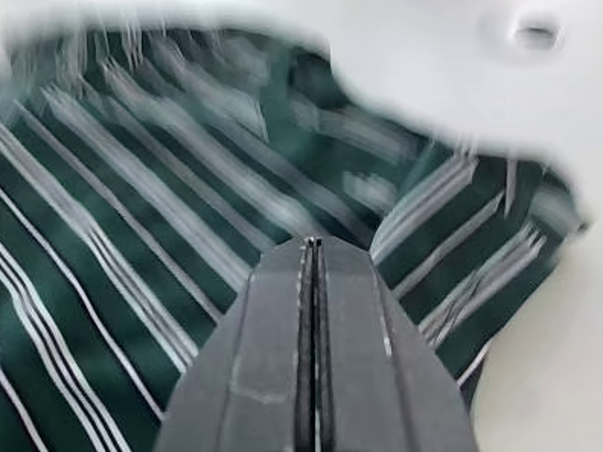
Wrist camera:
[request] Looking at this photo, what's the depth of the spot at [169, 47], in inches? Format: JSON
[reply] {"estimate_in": 12.0}
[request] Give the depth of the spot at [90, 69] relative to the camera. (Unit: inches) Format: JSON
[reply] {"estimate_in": 11.7}
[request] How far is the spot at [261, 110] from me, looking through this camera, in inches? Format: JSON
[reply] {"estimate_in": 10.4}
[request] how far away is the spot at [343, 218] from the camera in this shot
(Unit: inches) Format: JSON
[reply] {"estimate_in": 8.4}
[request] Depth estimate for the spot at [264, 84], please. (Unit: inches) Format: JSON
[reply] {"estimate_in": 10.9}
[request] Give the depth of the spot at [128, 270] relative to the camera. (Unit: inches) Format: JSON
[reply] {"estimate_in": 8.1}
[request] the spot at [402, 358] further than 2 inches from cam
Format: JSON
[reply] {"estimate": true}
